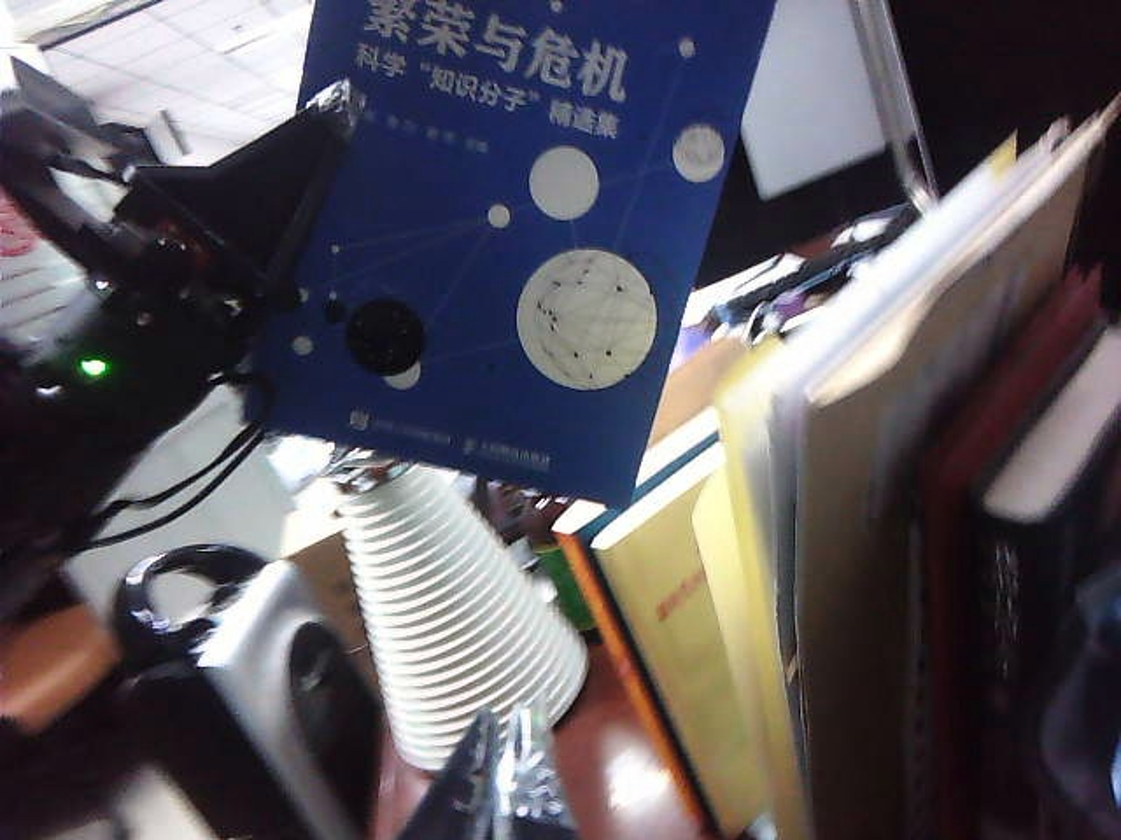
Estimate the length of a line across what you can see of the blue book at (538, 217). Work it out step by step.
Real span ≈ 15.3 cm
Endpoints: (339, 172), (701, 255)
Apparent span = √((701 − 339)² + (255 − 172)²) = 371 px
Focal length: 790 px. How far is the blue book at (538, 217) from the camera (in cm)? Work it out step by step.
Distance = focal length × real span / apparent span = 790 × 15.3 / 371 = 32.6 cm
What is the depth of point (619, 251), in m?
0.340
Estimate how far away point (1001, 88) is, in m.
0.543
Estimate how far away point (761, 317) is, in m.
1.272
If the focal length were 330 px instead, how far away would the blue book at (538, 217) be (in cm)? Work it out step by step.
Distance = focal length × real span / apparent span = 330 × 15.3 / 371 = 13.6 cm
